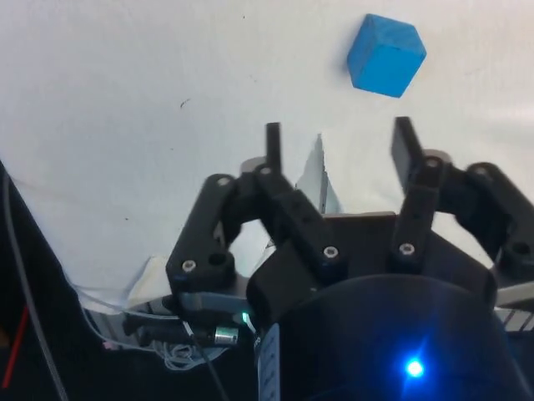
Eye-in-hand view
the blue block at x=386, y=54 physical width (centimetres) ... 7
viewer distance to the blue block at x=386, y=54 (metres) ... 0.45
